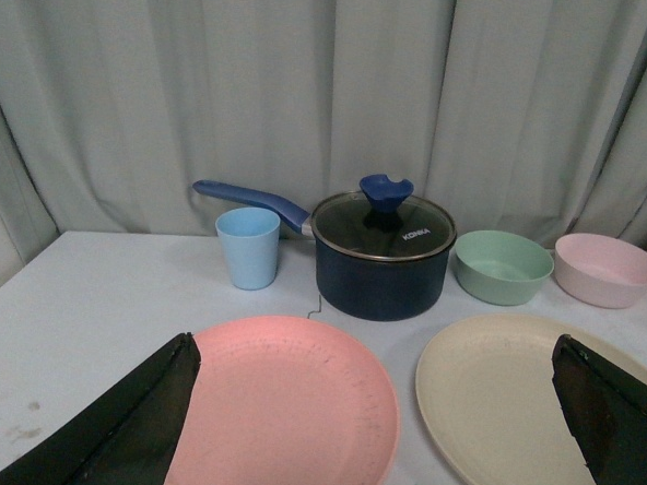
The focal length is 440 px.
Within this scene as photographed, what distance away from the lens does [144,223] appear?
2.115 ft

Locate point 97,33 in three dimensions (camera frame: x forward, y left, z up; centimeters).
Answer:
(48.6, 25.2, 23.4)

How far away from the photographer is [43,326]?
1.606 ft

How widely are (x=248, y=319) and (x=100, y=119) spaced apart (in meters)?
0.322

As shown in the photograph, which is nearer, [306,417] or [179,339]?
[179,339]

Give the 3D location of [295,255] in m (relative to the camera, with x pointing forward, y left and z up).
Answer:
(0.617, 0.039, -0.018)

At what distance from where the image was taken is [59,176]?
0.592 metres

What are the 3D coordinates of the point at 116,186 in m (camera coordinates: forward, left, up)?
(0.603, 0.286, 0.078)

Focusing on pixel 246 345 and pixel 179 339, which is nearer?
pixel 179 339

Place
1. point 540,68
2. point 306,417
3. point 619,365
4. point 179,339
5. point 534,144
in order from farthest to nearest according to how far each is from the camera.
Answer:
point 534,144, point 540,68, point 619,365, point 306,417, point 179,339

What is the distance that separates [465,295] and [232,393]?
30.5 cm

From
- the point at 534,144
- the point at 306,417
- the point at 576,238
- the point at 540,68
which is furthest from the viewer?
the point at 576,238

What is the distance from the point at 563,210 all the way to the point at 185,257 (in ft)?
1.725

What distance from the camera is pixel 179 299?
0.530 m

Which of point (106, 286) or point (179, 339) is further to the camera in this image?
point (106, 286)

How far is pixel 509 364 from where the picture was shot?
0.434 metres

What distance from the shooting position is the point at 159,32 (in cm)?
48.1

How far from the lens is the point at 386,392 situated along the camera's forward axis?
377 millimetres

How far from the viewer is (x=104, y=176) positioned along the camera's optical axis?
59.4 cm

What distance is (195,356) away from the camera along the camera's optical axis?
0.333 ft

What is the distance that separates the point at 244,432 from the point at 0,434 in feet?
0.686

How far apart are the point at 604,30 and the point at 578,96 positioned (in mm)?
72

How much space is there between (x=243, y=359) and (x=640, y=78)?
0.554 metres
